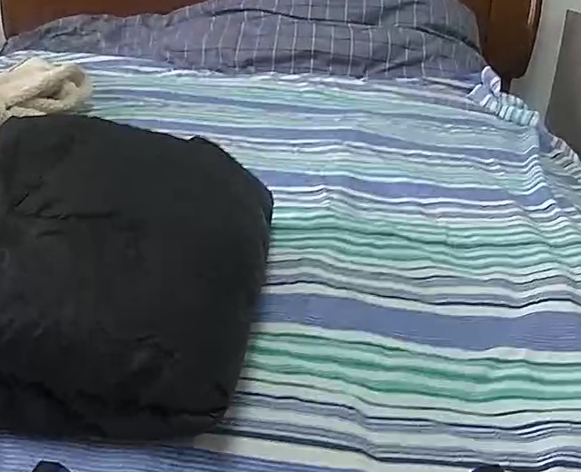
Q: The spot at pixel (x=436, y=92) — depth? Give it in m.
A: It's about 1.231 metres away.
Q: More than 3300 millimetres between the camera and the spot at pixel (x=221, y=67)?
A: No
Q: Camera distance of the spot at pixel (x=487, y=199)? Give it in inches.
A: That's 29.7 inches.
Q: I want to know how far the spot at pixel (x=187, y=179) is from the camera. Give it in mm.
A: Around 474 millimetres.
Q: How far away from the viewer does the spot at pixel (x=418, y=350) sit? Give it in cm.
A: Roughly 45.8 centimetres.
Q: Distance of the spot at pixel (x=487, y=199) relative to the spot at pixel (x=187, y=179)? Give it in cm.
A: Just about 46.0 centimetres.
